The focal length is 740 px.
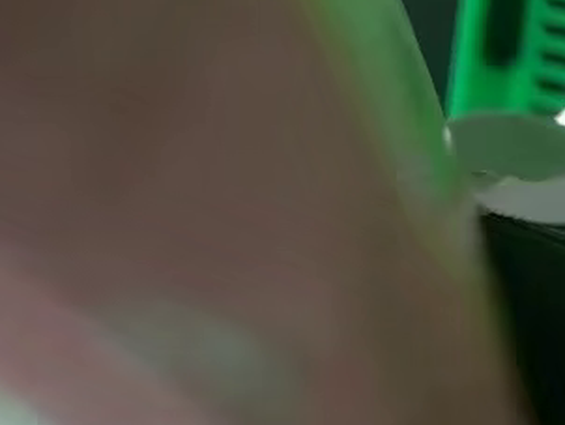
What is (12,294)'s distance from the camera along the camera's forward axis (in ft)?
0.147

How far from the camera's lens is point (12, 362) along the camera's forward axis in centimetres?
4.6

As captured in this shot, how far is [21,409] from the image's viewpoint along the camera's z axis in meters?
0.047

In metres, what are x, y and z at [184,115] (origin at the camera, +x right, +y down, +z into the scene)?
(-0.006, -0.006, 0.046)

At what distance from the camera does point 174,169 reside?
46mm

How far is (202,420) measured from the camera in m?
0.052

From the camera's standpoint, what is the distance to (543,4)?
1.003 feet

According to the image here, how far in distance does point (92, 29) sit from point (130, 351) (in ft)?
0.067

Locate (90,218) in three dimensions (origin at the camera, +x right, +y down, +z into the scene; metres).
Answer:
(-0.012, 0.000, 0.045)

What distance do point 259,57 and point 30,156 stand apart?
0.016m

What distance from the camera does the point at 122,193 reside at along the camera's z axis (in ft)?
0.148

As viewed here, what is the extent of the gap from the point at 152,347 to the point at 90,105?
1.6 centimetres

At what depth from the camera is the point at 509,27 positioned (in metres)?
0.300

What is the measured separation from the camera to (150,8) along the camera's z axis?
4.4 cm

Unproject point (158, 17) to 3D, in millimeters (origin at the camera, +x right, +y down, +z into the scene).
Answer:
(-8, -12, 45)
